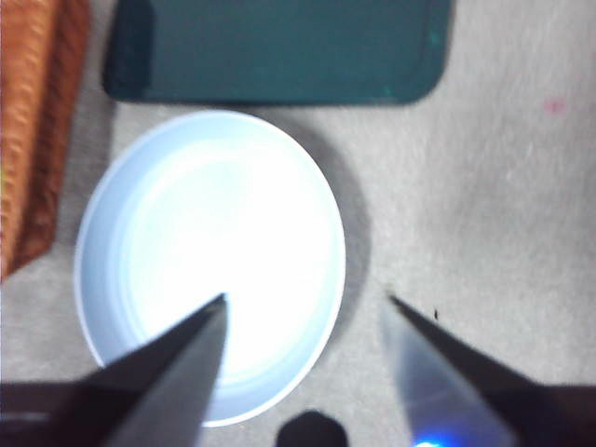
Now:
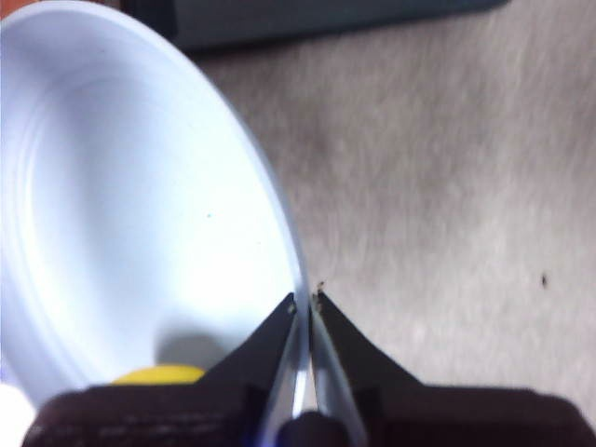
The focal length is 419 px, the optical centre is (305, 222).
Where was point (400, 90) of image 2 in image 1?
[335, 155]
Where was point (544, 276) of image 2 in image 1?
[436, 310]
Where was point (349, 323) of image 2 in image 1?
on the gripper
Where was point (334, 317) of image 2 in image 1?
on the gripper
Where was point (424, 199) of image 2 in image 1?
[347, 243]
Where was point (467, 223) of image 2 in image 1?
[380, 264]
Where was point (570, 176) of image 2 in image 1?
[457, 232]
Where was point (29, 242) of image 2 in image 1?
out of view
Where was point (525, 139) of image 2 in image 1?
[426, 201]
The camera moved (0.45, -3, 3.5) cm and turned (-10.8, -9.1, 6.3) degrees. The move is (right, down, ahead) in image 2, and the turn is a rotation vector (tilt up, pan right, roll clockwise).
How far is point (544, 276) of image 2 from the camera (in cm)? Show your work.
Same point in image 1: (436, 310)
Lens distortion: small
Without the rotation = (436, 310) rotated by (10.8, 9.1, -6.3) degrees = (515, 214)
Shift in y = 214 - 276 = -62 px
Pixels from centre = 214 - 222 = -8 px
Depth = (focal length * move down - pixels from centre * move ahead) / shift = (419 * (-3) - (-8) * 3.5) / (-62) = (-1257 - (-28)) / (-62) = -1229 / (-62) = 19.8 cm
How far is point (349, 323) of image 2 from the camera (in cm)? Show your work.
Same point in image 1: it moves with the camera, so can't triangulate
Estimated depth ≈ 10.7 cm
